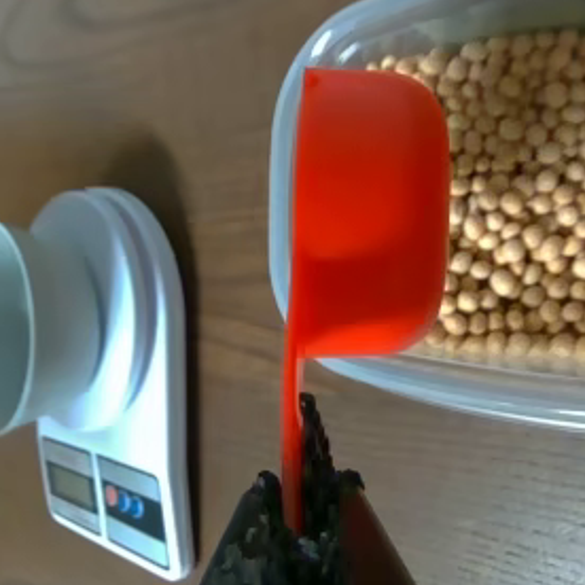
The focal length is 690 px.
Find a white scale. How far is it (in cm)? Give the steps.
Pixel: (111, 444)
Endpoints: (104, 189), (117, 553)
Apparent size = sqrt((117 - 104)^2 + (553 - 189)^2) = 364 px
Physical size ≈ 21.9 cm
Depth = focal length * physical size / apparent size = 690 * 21.9 / 364 = 41.5 cm
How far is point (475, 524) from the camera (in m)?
0.261
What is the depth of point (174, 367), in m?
0.370
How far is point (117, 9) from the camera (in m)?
0.435
